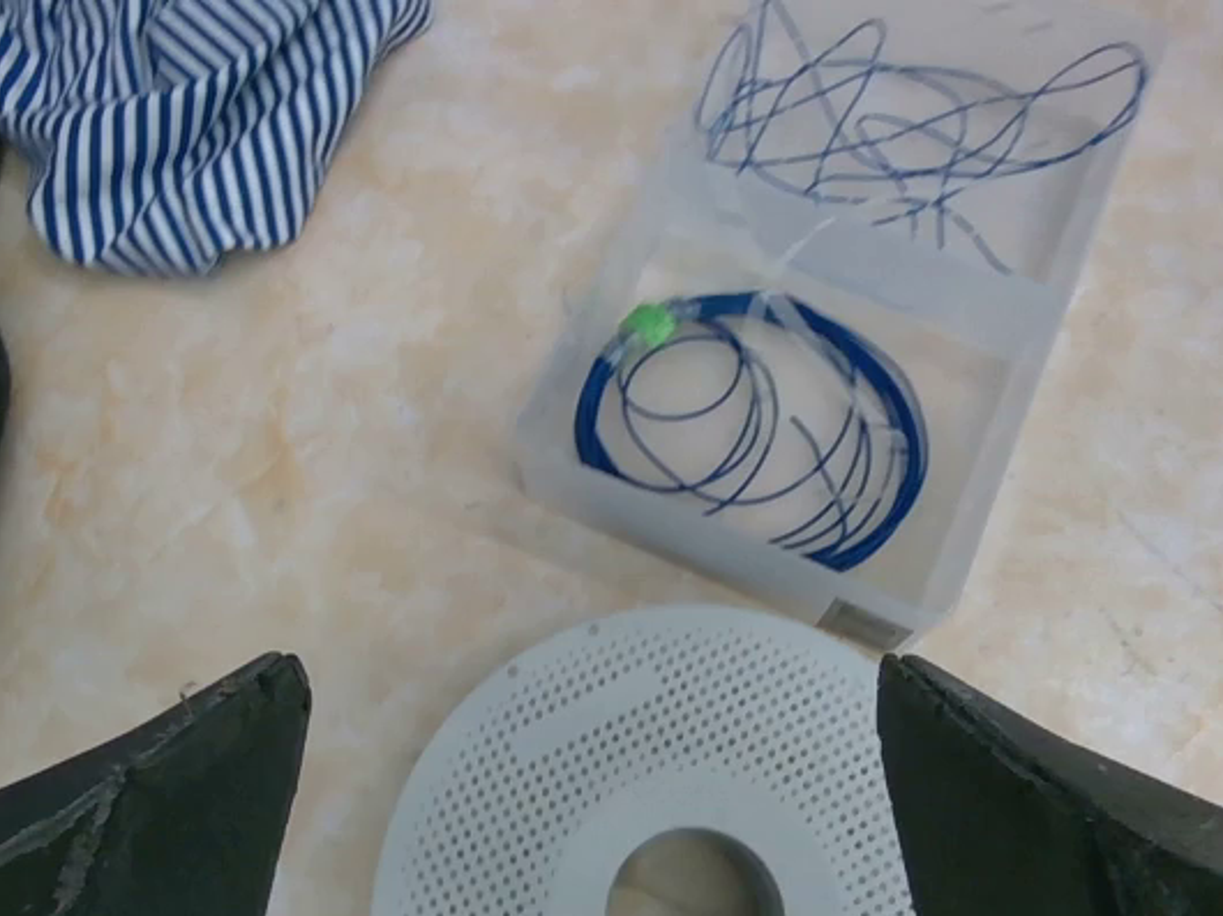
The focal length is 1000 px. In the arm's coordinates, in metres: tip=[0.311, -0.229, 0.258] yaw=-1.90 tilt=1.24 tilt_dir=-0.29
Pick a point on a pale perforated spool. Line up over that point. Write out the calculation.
Pale perforated spool: pixel (698, 693)
Spot straight below the gripper: (650, 815)
Offset right in the picture ≈ 0.015 m
Offset up in the picture ≈ 0.039 m
Picture right, in the arm's axes = (cos(yaw), sin(yaw)) = (cos(-1.90), sin(-1.90)) = (-0.323, -0.946)
Picture up, in the arm's axes = (-sin(yaw), cos(yaw)) = (0.946, -0.323)
Move = offset right × picture right + offset up × picture up = 0.015 × (-0.323, -0.946) + 0.039 × (0.946, -0.323) = (0.032, -0.027) m
Goal = tip + move = (0.311, -0.229) + (0.032, -0.027) = (0.343, -0.256) m
Distance to move = √(0.032² + (-0.027)²) = 0.042 m
Lined up before the move (within 0.02 m)? 0.042 ≥ 0.02, so no
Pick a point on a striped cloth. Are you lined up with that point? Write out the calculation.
Striped cloth: pixel (174, 102)
Spot straight below the gripper: (650, 815)
Offset right in the picture ≈ -0.206 m
Offset up in the picture ≈ 0.307 m
Picture right, in the arm's axes = (cos(yaw), sin(yaw)) = (cos(-1.90), sin(-1.90)) = (-0.323, -0.946)
Picture up, in the arm's axes = (-sin(yaw), cos(yaw)) = (0.946, -0.323)
Move = offset right × picture right + offset up × picture up = -0.206 × (-0.323, -0.946) + 0.307 × (0.946, -0.323) = (0.357, 0.096) m
Goal = tip + move = (0.311, -0.229) + (0.357, 0.096) = (0.668, -0.133) m
Distance to move = √(0.357² + 0.096²) = 0.370 m
Lined up (within 0.02 m)? 0.370 ≥ 0.02, so no
